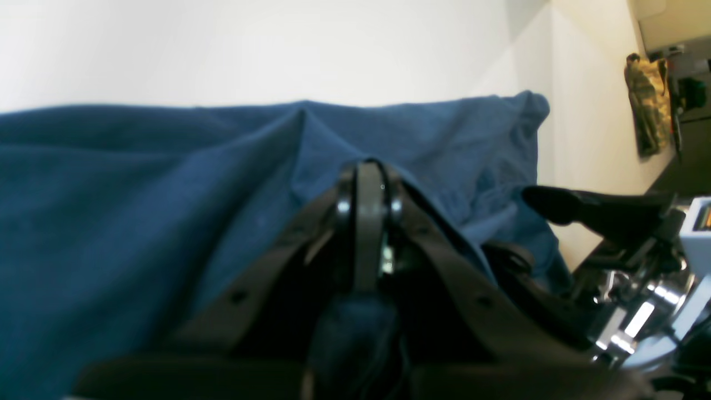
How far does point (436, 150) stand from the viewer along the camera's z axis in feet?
0.69

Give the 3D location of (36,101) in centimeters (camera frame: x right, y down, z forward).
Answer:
(-11.3, -3.5, 10.2)

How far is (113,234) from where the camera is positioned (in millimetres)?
106

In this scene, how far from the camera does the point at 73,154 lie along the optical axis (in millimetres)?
101

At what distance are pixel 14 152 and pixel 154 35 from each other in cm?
6.7

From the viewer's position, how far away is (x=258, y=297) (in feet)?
0.21

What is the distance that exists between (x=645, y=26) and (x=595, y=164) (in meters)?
0.71

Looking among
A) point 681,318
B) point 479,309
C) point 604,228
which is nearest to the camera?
point 479,309

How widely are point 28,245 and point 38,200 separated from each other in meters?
0.01

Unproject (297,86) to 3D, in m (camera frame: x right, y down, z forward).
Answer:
(-0.035, -0.063, 0.164)

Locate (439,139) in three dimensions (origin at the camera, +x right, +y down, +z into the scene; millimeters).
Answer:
(55, -45, 212)

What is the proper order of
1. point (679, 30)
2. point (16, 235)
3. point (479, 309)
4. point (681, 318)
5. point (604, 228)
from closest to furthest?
point (479, 309)
point (16, 235)
point (681, 318)
point (604, 228)
point (679, 30)

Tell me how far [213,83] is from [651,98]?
2.862 ft

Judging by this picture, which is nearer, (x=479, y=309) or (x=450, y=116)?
(x=479, y=309)

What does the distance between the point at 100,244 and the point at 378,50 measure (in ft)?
0.60

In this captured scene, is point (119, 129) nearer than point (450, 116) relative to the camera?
Yes

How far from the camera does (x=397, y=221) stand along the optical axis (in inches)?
3.72

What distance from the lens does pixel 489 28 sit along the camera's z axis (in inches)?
11.22

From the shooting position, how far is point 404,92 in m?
0.21

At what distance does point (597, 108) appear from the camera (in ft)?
1.57

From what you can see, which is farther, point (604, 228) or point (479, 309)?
point (604, 228)

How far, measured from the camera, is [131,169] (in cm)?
11.2

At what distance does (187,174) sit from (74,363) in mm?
72
